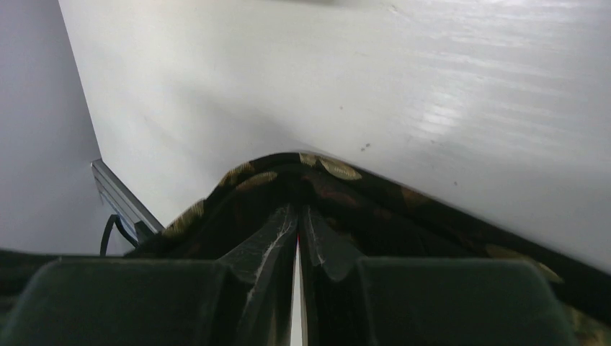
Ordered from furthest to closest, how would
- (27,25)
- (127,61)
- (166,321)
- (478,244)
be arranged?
(27,25) > (127,61) > (478,244) > (166,321)

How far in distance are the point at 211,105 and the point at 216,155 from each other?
0.035 metres

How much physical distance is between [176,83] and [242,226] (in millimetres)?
138

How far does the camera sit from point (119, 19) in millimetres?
261

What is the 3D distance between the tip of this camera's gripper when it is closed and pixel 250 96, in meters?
0.067

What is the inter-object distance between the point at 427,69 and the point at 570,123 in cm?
4.1

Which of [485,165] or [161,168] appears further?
[161,168]

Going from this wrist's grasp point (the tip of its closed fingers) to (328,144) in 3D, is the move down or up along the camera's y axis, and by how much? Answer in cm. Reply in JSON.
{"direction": "up", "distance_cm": 3.0}

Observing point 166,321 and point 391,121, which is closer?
point 166,321

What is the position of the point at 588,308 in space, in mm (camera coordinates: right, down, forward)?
(78, 37, 84)

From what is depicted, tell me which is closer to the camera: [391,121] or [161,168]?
[391,121]

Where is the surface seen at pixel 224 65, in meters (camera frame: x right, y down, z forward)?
(-0.045, -0.060, 0.176)

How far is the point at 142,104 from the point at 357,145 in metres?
0.237

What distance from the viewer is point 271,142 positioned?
0.167 metres

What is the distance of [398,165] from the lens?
0.386ft

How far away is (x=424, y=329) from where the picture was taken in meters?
0.029

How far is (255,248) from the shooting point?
8.8 cm

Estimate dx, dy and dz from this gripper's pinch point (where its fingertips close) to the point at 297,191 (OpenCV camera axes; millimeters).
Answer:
(0, -10, -12)

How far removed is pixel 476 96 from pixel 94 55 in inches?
15.42

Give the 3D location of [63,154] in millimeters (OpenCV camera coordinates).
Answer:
(-386, -27, 495)

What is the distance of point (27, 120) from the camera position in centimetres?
44.5

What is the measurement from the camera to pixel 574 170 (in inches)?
3.18

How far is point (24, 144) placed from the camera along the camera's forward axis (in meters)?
0.454

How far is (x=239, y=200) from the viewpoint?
140 mm

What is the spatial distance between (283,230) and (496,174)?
70 mm

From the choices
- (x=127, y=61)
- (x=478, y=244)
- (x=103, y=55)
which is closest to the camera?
(x=478, y=244)

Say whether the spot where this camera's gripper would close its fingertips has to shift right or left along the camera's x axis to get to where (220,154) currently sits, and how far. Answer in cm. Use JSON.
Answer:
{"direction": "left", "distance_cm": 5.3}
